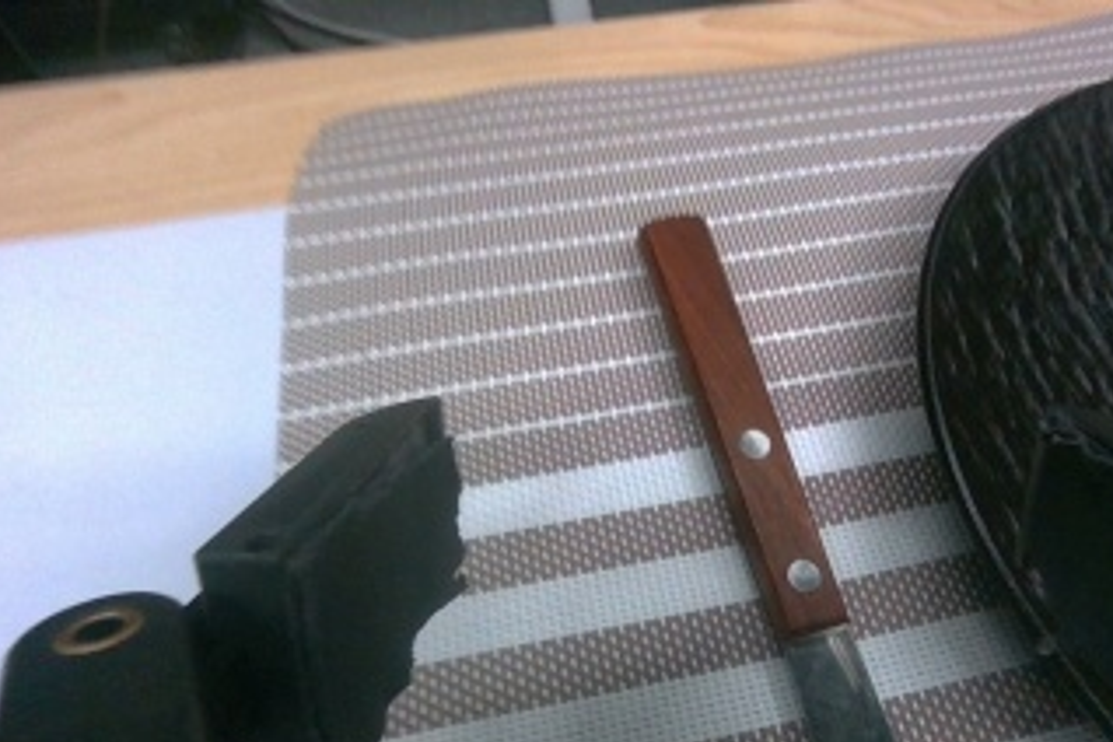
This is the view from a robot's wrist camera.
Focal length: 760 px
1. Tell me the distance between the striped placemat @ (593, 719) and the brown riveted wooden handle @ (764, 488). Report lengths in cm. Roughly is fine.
Around 5 cm, point to point.
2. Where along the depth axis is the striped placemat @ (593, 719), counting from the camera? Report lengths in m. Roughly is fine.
It's roughly 0.13 m from the lens.
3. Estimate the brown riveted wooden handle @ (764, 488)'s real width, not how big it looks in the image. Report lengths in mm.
Around 13 mm across.
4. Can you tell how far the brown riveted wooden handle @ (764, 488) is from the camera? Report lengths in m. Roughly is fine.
It's 0.14 m away.
